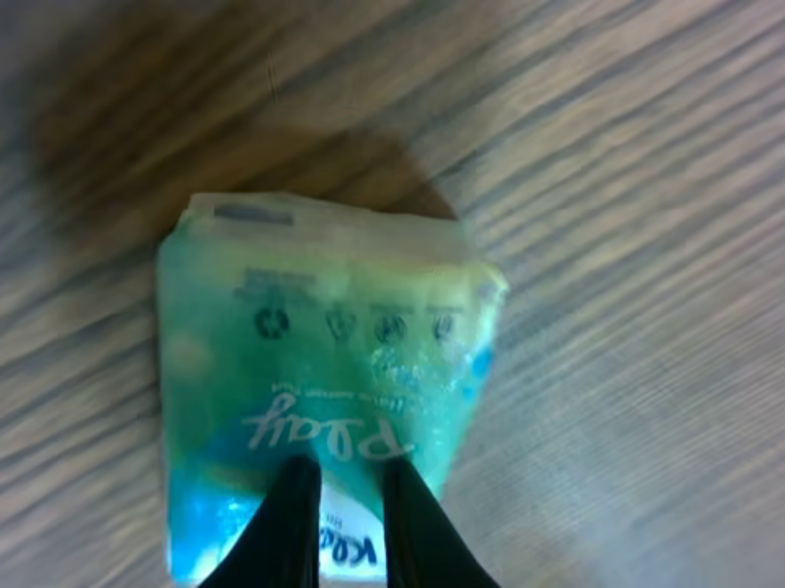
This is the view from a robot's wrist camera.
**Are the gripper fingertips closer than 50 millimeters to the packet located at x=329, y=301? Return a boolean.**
True

